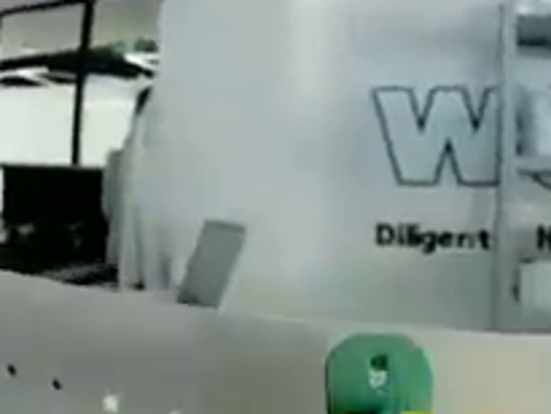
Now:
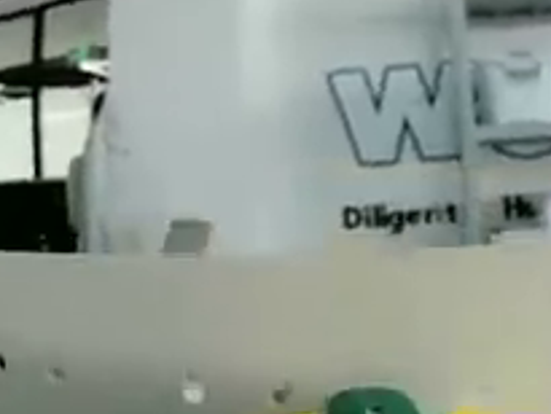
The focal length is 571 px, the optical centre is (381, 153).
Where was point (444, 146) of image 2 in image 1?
[483, 172]
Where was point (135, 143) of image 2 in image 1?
[176, 142]
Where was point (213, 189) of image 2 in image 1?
[250, 194]
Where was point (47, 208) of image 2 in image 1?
[81, 196]
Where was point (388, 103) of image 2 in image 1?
[431, 124]
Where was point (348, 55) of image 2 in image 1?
[395, 72]
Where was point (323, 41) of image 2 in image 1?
[372, 57]
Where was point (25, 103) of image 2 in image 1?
[68, 89]
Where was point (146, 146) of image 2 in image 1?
[187, 145]
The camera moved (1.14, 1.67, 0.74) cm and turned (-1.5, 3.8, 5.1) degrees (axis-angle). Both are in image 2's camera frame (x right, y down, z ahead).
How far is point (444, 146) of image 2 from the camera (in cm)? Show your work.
Same point in image 1: (483, 172)
Lens distortion: small
With the camera's turn undone = (483, 172) rotated by (1.5, -3.8, -5.1) degrees = (445, 150)
Disparity in y = 150 − 146 = 4 px, too small to triangulate
Estimated depth ≈ 260.0 cm
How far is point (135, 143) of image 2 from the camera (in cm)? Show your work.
Same point in image 1: (176, 142)
Lens distortion: too large to triangulate
Estimated depth ≈ 251.6 cm
